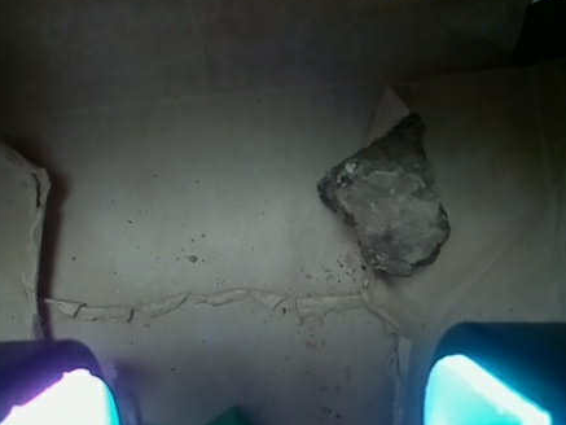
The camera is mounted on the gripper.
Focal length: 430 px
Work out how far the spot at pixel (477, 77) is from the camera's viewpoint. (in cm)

13.2 cm

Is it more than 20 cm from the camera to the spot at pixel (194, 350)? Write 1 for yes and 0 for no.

0

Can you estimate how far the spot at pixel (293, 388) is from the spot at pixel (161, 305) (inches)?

1.8 in

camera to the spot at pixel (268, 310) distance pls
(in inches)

5.1 in

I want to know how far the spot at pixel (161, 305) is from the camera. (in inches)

5.0 in

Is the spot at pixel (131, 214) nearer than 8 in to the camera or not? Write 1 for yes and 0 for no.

1

